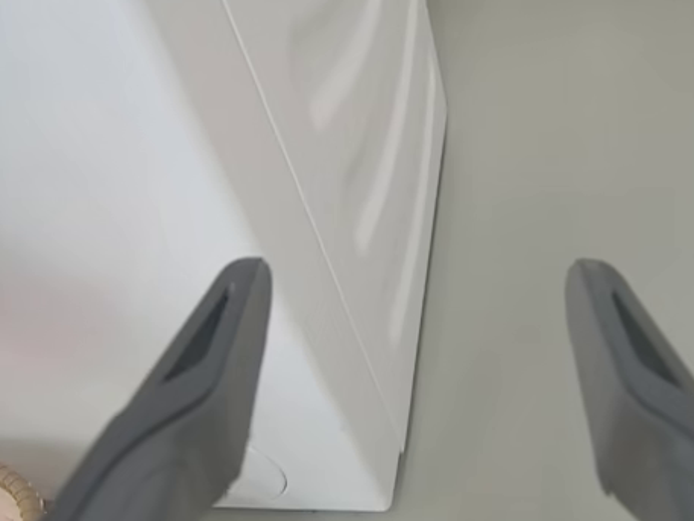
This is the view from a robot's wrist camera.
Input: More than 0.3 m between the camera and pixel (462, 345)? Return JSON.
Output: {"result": true}
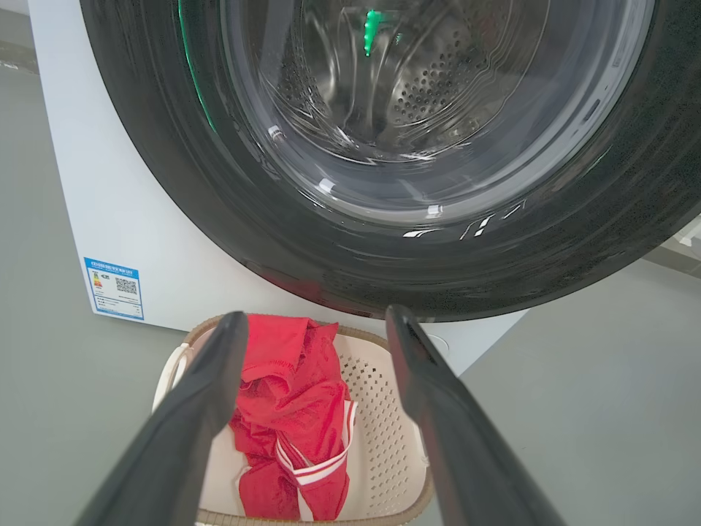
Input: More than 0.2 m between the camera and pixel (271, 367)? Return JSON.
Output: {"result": true}
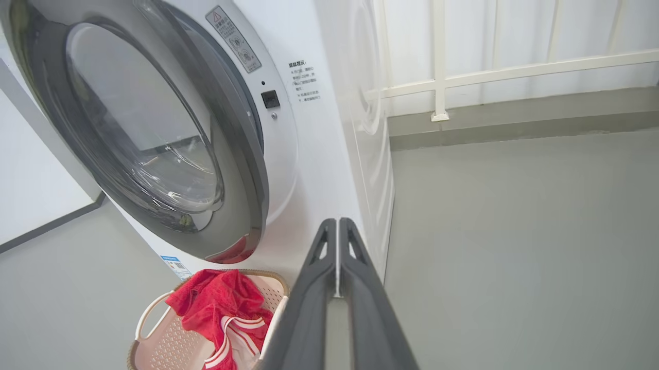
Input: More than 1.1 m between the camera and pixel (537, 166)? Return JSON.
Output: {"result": false}
